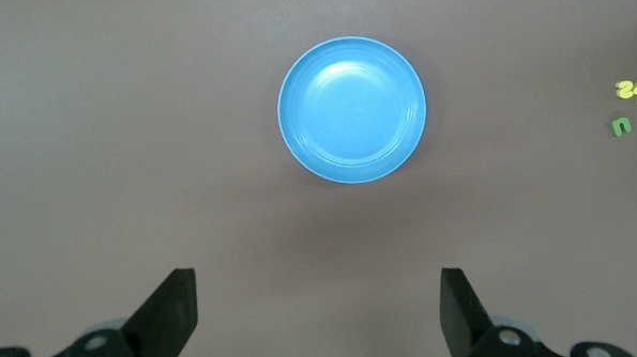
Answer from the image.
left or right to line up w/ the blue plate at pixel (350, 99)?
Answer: right
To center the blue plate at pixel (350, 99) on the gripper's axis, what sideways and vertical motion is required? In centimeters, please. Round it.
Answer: right by 2 centimeters / up by 6 centimeters
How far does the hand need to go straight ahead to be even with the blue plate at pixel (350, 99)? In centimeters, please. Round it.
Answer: 41 centimeters
